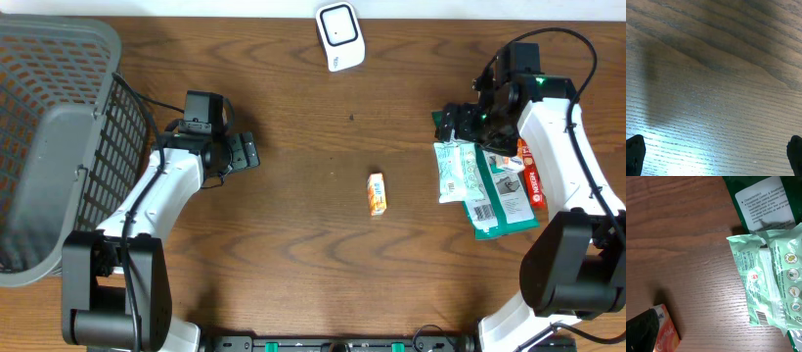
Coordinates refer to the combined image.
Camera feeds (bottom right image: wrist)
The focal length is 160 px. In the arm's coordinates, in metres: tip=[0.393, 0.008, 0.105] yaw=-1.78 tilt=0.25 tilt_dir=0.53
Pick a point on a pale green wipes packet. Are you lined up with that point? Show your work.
Pale green wipes packet: pixel (774, 279)
Going straight down, the gripper lands at: (748, 275)
Error right in the picture ≈ 0.028 m
Error up in the picture ≈ -0.002 m
Picture right, in the arm's axes = (cos(yaw), sin(yaw)) = (cos(-1.78), sin(-1.78)) = (-0.208, -0.978)
Picture up, in the arm's axes = (-sin(yaw), cos(yaw)) = (0.978, -0.208)
Move = error right · picture right + error up · picture up = 0.028 · (-0.208, -0.978) + (-0.002) · (0.978, -0.208) = (-0.008, -0.027) m
Goal = tip + move = (0.393, 0.008) + (-0.008, -0.027) = (0.385, -0.019) m
Length of the move = √((-0.008)² + (-0.027)²) = 0.028 m
Lined up (within 0.02 m)? 0.028 ≥ 0.02, so no
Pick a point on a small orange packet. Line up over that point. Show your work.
Small orange packet: pixel (664, 333)
Going straight down, the gripper lands at: (748, 275)
Error right in the picture ≈ -0.119 m
Error up in the picture ≈ -0.097 m
Picture right, in the arm's axes = (cos(yaw), sin(yaw)) = (cos(-1.78), sin(-1.78)) = (-0.208, -0.978)
Picture up, in the arm's axes = (-sin(yaw), cos(yaw)) = (0.978, -0.208)
Move = error right · picture right + error up · picture up = -0.119 · (-0.208, -0.978) + (-0.097) · (0.978, -0.208) = (-0.070, 0.137) m
Goal = tip + move = (0.393, 0.008) + (-0.070, 0.137) = (0.323, 0.145) m
Length of the move = √((-0.070)² + 0.137²) = 0.154 m
Lined up already (within 0.02 m)? 0.154 ≥ 0.02, so no
